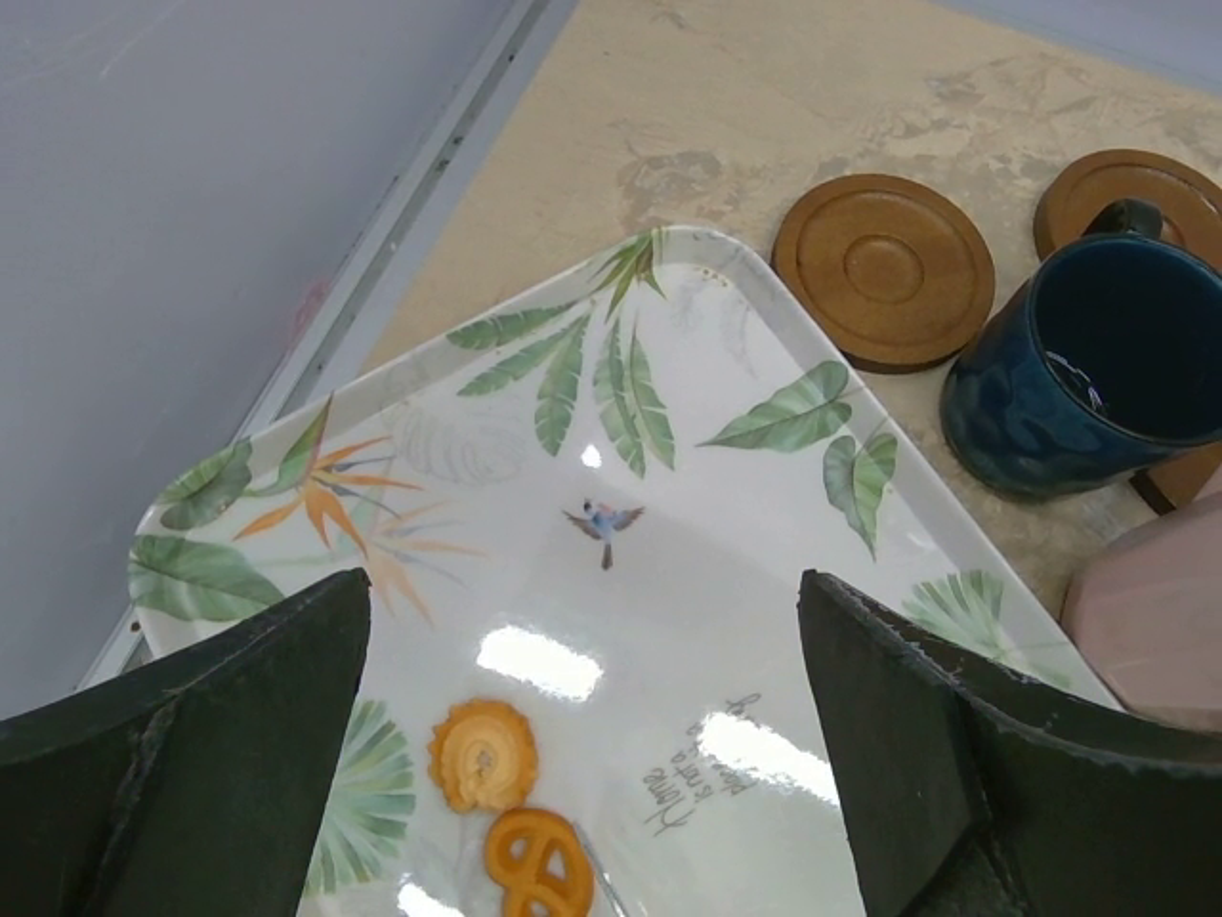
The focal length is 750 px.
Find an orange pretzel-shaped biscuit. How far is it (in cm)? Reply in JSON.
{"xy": [527, 879], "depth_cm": 26.7}
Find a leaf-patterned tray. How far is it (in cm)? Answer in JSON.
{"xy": [583, 495], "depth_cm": 32.2}
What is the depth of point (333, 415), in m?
0.32
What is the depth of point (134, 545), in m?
0.29
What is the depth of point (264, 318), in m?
0.36
